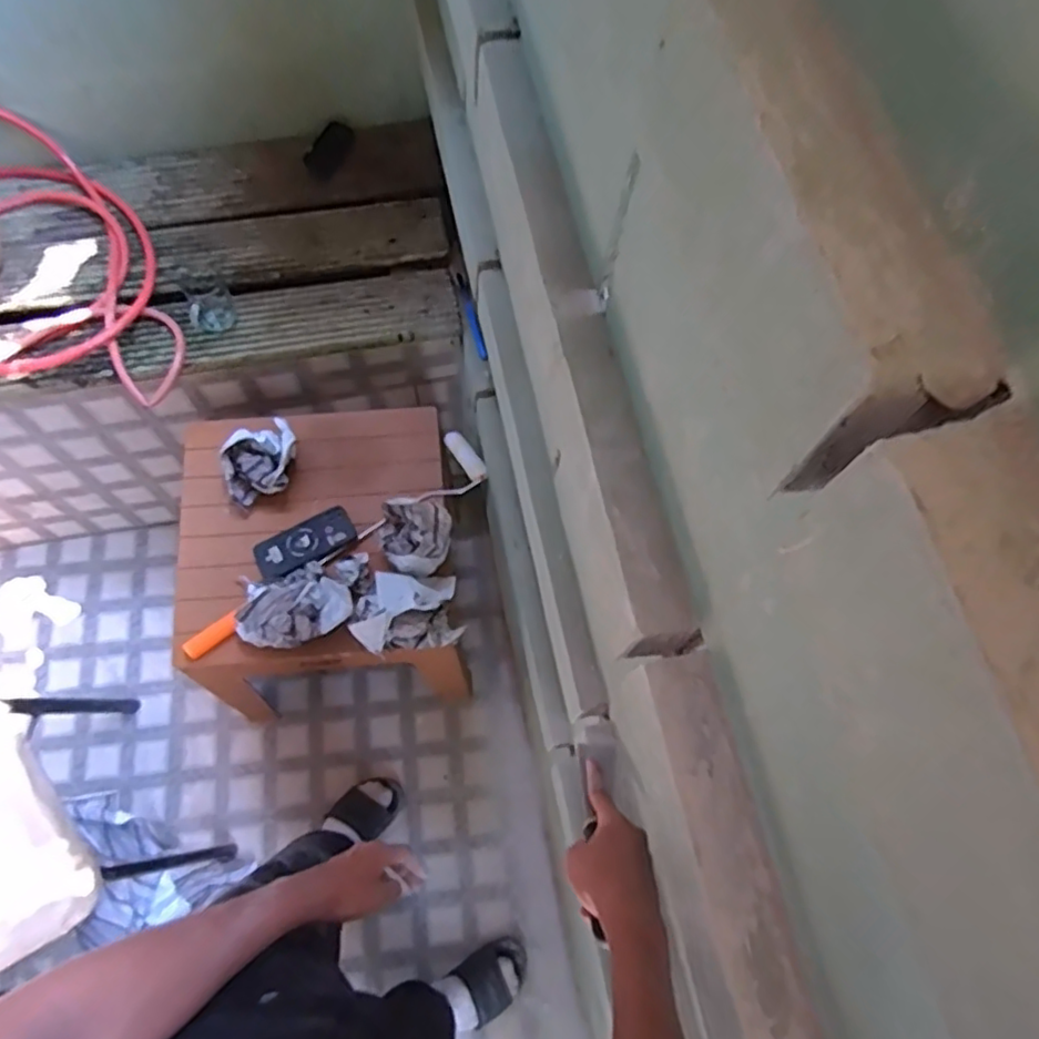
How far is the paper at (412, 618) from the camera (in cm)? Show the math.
Opposite edges: (347, 629), (463, 629)
True span parallel to the image plane ≈ 18.4 cm
Span in the image = 463 − 347 = 116 px
Focal length ≈ 680 px
Depth = focal length × true span ÷ span in the image = 680 × 18.4 ÷ 116 = 107.9 cm
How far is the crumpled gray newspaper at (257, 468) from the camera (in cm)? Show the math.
Opposite edges: (248, 429), (248, 508)
True span parallel to the image plane ≈ 13.8 cm
Span in the image = 508 − 429 = 79 px
Depth = focal length × true span ÷ span in the image = 680 × 13.8 ÷ 79 = 118.8 cm
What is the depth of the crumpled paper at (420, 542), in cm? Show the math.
Opposite edges: (415, 498), (415, 576)
True span parallel to the image plane ≈ 12.8 cm
Span in the image = 576 − 498 = 78 px
Depth = focal length × true span ÷ span in the image = 680 × 12.8 ÷ 78 = 111.6 cm
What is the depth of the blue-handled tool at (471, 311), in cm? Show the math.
Opposite edges: (459, 272), (483, 361)
True span parallel to the image plane ≈ 16.7 cm
Span in the image = √((483 − 459)² + (361 − 272)²) = 92 px
Depth = focal length × true span ÷ span in the image = 680 × 16.7 ÷ 92 = 123.4 cm
